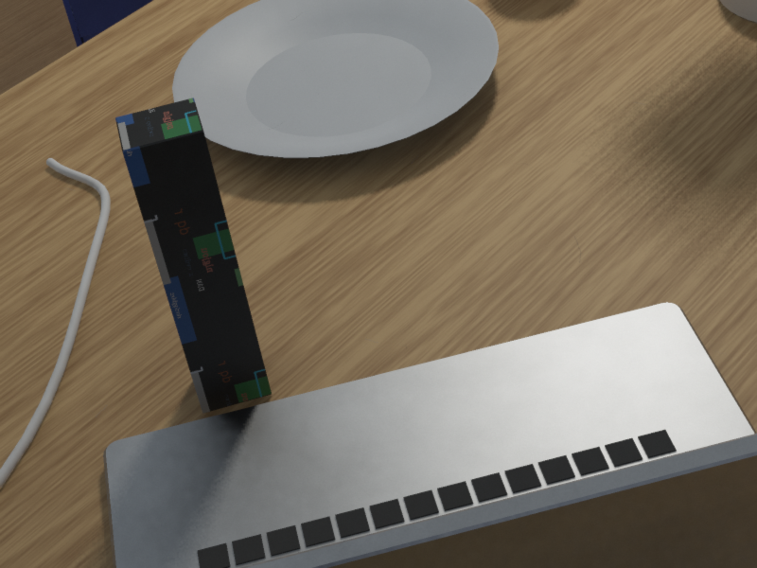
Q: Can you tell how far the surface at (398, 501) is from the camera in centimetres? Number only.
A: 75.7
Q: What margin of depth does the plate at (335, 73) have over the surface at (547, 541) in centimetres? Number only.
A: 61.2
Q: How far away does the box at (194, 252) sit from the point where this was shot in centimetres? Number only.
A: 77.0
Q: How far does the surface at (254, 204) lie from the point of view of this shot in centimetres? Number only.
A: 100.0
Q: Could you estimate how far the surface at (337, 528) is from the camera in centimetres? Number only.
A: 74.9
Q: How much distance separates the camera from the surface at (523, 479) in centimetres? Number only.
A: 75.6
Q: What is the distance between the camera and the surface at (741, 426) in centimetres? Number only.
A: 76.5
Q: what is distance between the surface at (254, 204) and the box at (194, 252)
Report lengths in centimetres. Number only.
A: 23.4
